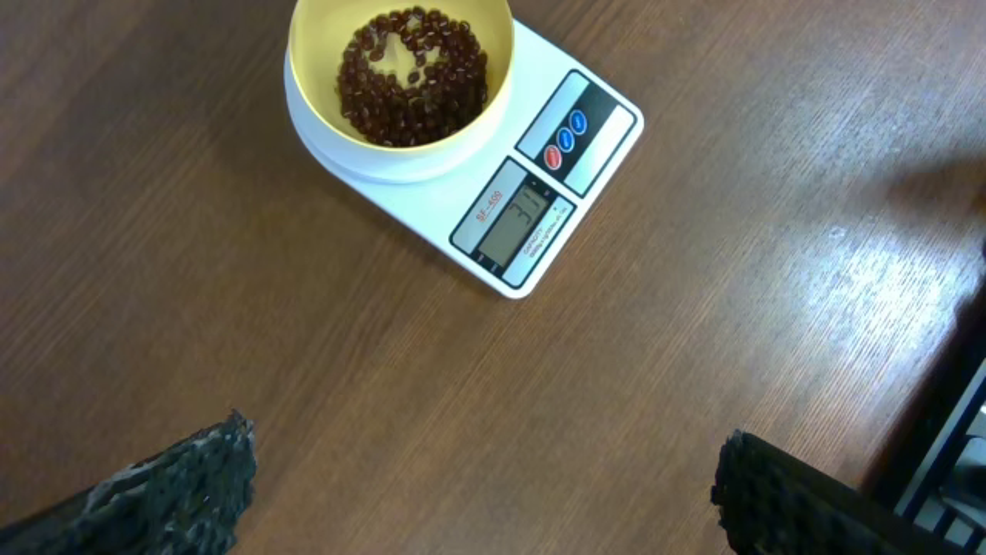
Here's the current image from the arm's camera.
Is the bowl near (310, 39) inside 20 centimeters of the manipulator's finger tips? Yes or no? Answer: No
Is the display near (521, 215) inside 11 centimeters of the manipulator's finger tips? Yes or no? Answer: No
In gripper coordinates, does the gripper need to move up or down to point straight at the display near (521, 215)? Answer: Down
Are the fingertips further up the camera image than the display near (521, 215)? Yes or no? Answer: No
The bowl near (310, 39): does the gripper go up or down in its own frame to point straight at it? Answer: Up
